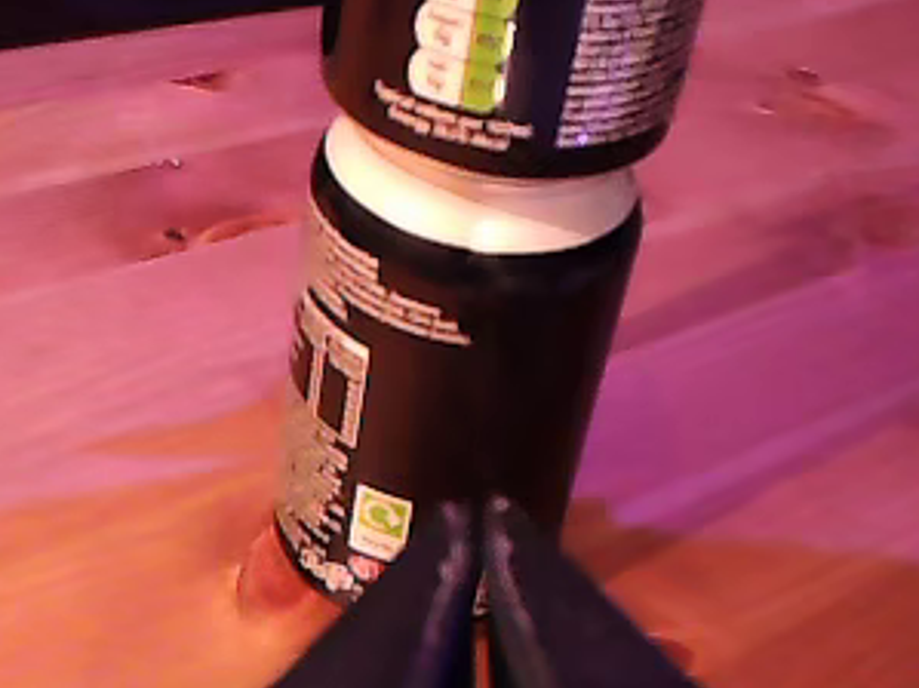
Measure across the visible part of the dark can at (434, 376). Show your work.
Real size ≈ 5.8 cm
Endpoints: (293, 349), (592, 407)
Size in the image = √((592 - 293)² + (407 - 349)²) = 305 px
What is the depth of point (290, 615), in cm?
29.6
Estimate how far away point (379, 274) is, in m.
0.24
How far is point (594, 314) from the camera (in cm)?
25.0
